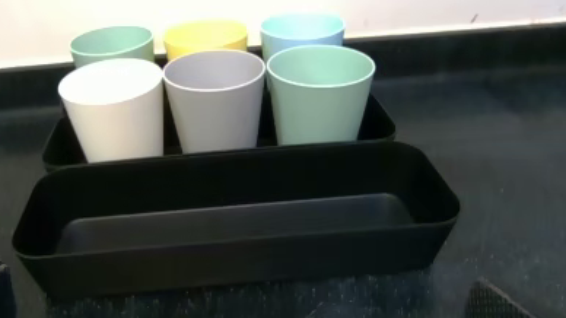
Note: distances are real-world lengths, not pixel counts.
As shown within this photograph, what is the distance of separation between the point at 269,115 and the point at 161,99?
0.283ft

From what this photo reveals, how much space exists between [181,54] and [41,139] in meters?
0.160

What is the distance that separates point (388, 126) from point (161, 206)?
0.579 feet

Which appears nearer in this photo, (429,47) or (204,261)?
(204,261)

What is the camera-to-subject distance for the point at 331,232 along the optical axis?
0.268 m

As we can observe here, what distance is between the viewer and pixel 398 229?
0.275 meters

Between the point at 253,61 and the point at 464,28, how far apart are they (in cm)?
26.6

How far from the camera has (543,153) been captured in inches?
16.32

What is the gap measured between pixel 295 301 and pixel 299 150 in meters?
0.101

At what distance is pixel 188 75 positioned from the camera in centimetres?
35.9

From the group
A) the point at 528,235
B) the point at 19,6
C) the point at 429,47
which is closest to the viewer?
the point at 528,235

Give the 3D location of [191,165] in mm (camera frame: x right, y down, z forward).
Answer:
(-63, 4, 321)

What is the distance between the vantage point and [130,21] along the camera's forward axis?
1.460 ft

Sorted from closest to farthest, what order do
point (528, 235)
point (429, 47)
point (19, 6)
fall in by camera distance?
point (528, 235) < point (19, 6) < point (429, 47)

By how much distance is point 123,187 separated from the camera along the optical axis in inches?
12.60

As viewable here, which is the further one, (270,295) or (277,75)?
(277,75)

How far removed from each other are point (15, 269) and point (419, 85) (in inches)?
16.13

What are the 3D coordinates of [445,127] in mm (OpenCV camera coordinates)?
(142, -28, 444)

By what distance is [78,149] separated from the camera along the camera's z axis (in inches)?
14.06

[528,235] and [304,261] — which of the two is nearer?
[304,261]

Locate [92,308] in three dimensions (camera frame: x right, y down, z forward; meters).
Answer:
(-0.113, 0.089, 0.268)

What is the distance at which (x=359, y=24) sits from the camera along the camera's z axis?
490 millimetres

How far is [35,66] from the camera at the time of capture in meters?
0.439
